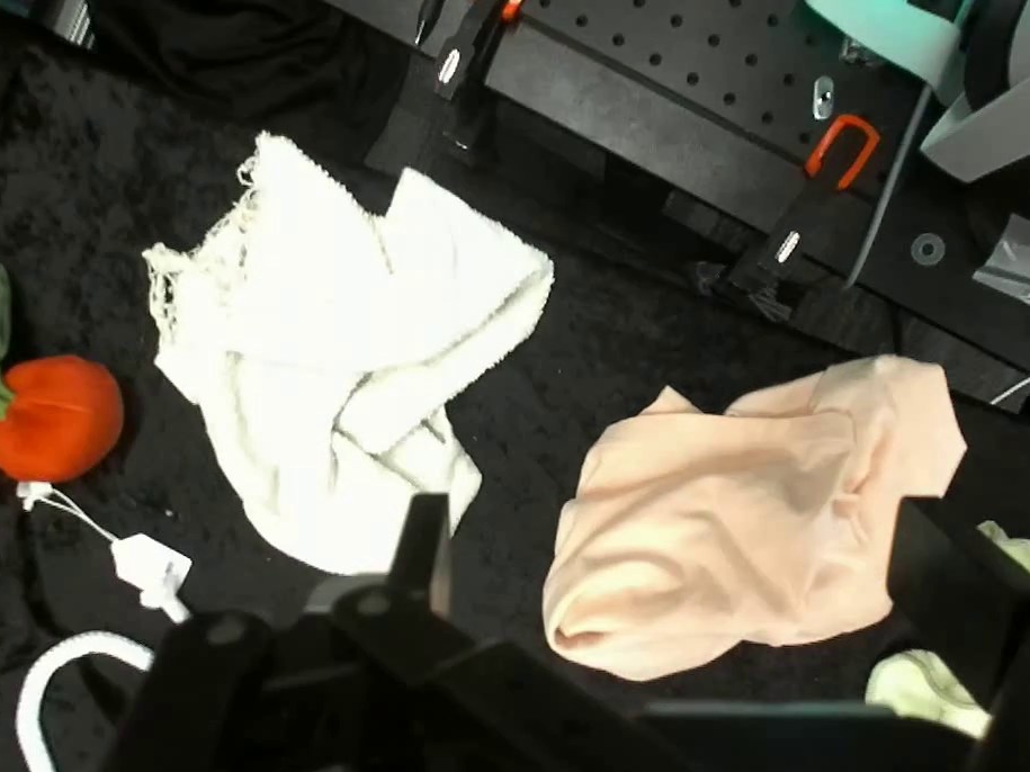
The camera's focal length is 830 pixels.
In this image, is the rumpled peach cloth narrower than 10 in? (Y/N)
Y.
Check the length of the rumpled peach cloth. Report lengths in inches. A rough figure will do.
10 in end to end.
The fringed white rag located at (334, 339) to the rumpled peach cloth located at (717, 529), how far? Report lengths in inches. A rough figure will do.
They're about 10 in apart.
